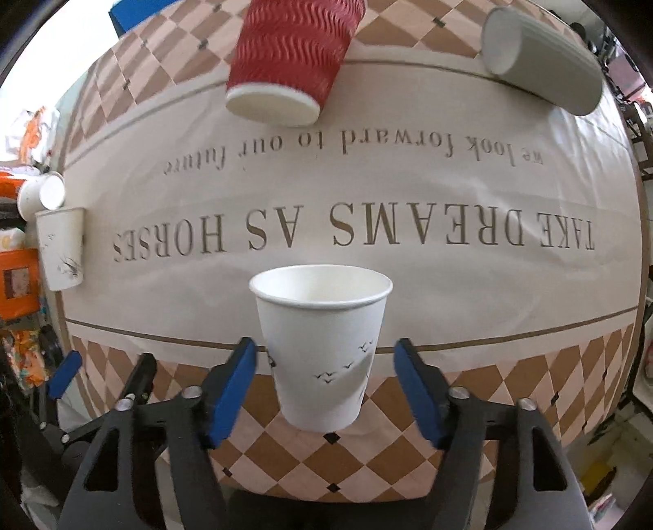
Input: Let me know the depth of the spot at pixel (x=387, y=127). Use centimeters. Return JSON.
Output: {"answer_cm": 15.0}
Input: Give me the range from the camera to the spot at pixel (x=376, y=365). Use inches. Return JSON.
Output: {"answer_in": 6.7}
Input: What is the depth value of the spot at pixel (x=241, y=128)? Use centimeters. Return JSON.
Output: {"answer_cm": 16.0}
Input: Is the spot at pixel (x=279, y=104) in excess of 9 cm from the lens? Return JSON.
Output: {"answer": true}
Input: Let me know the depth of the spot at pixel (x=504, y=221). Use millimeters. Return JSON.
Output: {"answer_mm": 148}
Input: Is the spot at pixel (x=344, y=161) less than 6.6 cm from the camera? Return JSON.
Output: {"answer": false}
